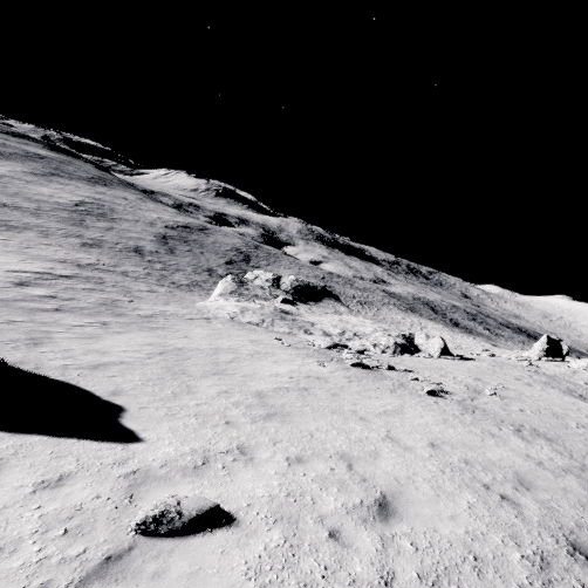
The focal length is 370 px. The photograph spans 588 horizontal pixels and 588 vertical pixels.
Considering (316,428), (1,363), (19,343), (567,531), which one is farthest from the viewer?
(19,343)

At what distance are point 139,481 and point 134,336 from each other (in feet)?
39.7

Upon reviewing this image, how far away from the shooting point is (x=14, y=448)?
6.62 meters

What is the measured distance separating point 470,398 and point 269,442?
1147 centimetres

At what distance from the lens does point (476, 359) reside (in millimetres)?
35375

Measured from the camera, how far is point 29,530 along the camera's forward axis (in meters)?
4.81

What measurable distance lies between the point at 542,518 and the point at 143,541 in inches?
267

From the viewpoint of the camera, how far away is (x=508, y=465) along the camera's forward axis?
9.41 meters

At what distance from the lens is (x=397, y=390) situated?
15798 millimetres

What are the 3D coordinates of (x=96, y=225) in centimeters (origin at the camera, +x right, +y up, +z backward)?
(-3512, 1234, -6661)

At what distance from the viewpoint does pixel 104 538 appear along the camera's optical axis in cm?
485

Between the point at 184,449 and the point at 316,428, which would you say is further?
the point at 316,428

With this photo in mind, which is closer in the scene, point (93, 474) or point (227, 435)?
point (93, 474)

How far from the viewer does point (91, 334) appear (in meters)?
16.1

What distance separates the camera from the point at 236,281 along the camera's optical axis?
157ft

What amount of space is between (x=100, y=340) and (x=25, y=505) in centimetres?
1101

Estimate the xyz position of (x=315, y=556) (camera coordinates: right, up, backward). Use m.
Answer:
(0.28, -3.34, -5.08)

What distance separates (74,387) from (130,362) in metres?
3.18

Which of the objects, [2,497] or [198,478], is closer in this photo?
[2,497]

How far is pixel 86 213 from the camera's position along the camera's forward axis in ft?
238

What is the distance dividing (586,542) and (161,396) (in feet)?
30.6

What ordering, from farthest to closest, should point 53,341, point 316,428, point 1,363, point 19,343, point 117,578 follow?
point 53,341 > point 19,343 > point 1,363 > point 316,428 > point 117,578

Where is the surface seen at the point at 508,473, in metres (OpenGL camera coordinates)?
(4.94, -4.09, -8.88)
